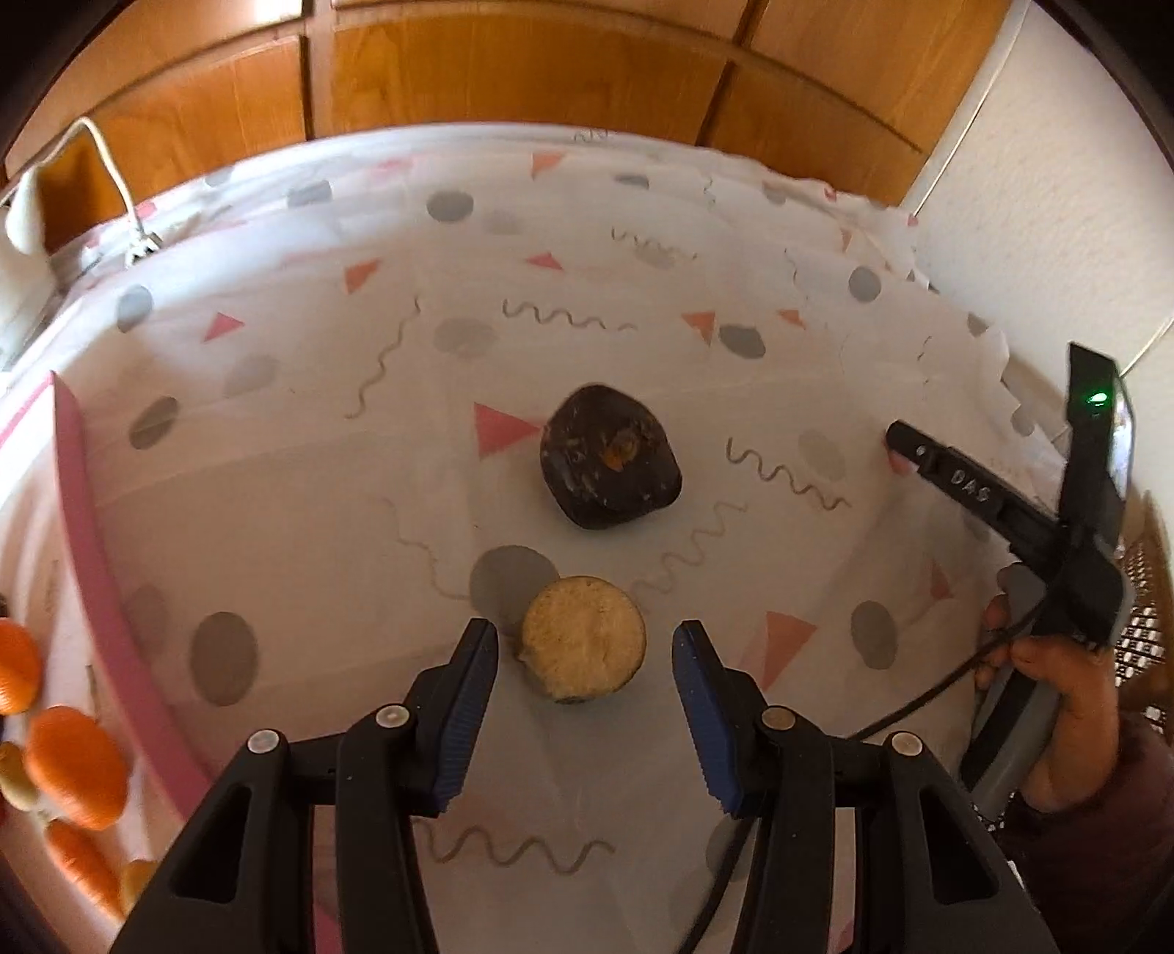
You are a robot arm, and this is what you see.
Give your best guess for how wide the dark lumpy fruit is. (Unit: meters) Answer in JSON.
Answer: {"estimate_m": 0.045}
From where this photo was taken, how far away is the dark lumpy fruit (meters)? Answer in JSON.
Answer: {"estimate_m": 0.143}
